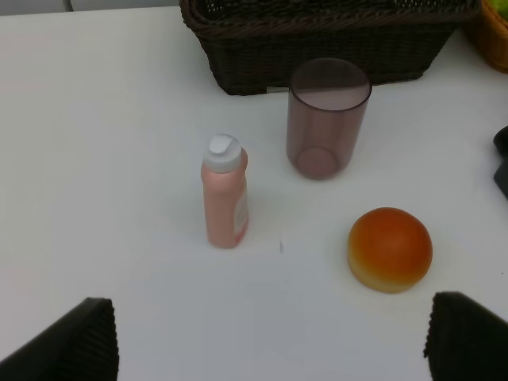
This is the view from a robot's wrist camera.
Query: The pink white-capped bottle or the dark brown basket, which one's closer? Answer in JSON.
Result: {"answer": "pink white-capped bottle"}
Query: The translucent purple cup is how far from the camera? In centimeters, please. Answer in JSON.
Result: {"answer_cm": 38.5}
Query: How wide does the hand have to open to take the translucent purple cup? In centimeters, please. Answer in JSON.
Result: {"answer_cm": 6.3}
Query: gripper aperture needed for the red-orange round fruit? In centimeters, please. Answer in JSON.
Result: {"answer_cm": 6.5}
Query: Camera distance of the red-orange round fruit? In centimeters, please. Answer in JSON.
Result: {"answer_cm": 36.9}
